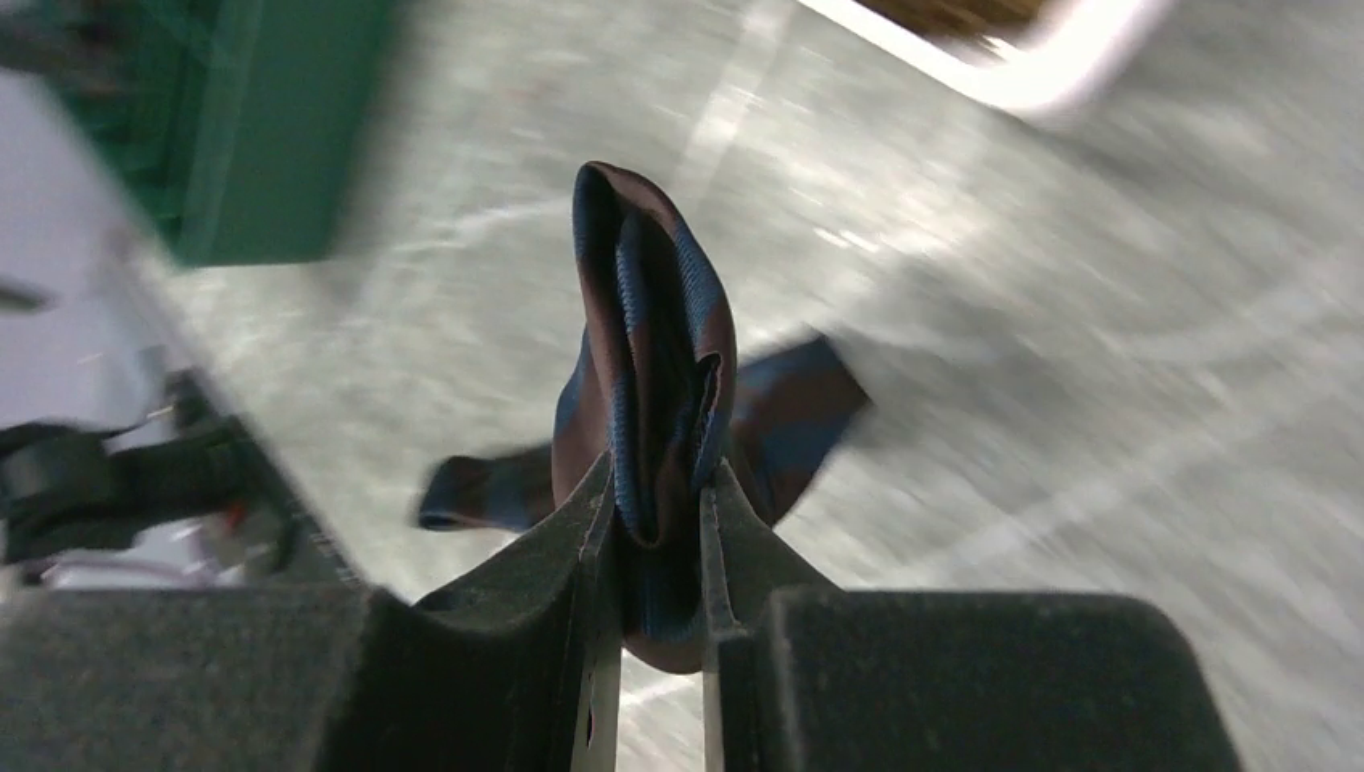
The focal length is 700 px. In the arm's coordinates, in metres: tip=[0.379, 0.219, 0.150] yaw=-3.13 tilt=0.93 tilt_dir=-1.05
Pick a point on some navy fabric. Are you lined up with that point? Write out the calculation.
Navy fabric: pixel (665, 402)
Spot straight below the gripper: (884, 403)
Error right in the picture ≈ 0.012 m, after correcting for the viewing angle (in raw pixels, the point is left of the landing spot)
Error up in the picture ≈ 0.017 m
Picture right, in the arm's axes = (cos(yaw), sin(yaw)) = (cos(-3.13), sin(-3.13)) = (-1.000, -0.012)
Picture up, in the arm's axes = (-sin(yaw), cos(yaw)) = (0.012, -1.000)
Move = error right × picture right + error up × picture up = 0.012 × (-1.000, -0.012) + 0.017 × (0.012, -1.000) = (-0.012, -0.017) m
Goal = tip + move = (0.379, 0.219) + (-0.012, -0.017) = (0.367, 0.202) m
Distance to move = √((-0.012)² + (-0.017)²) = 0.021 m
Lined up (within 0.02 m)? 0.021 ≥ 0.02, so no
